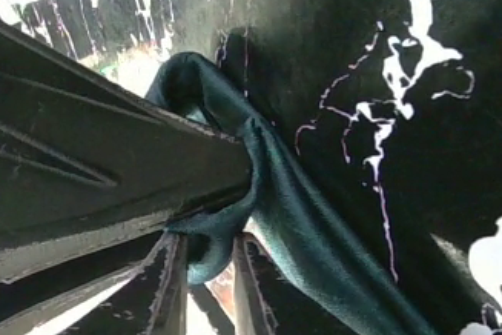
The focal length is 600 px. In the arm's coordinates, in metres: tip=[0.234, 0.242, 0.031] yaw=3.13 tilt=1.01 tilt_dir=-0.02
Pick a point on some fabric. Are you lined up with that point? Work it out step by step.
Fabric: pixel (318, 251)
Spot straight below the gripper: (210, 239)
Offset right in the image ≈ 0.019 m
Offset up in the image ≈ 0.004 m
Image right, in the arm's axes = (cos(yaw), sin(yaw)) = (cos(3.13), sin(3.13)) = (-1.000, 0.012)
Image up, in the arm's axes = (-sin(yaw), cos(yaw)) = (-0.012, -1.000)
Move = offset right × image right + offset up × image up = 0.019 × (-1.000, 0.012) + 0.004 × (-0.012, -1.000) = (-0.019, -0.004) m
Target = tip + move = (0.234, 0.242) + (-0.019, -0.004) = (0.215, 0.238) m
Distance to move = √((-0.019)² + (-0.004)²) = 0.019 m
Lined up (within 0.02 m)? 0.019 < 0.02, so yes
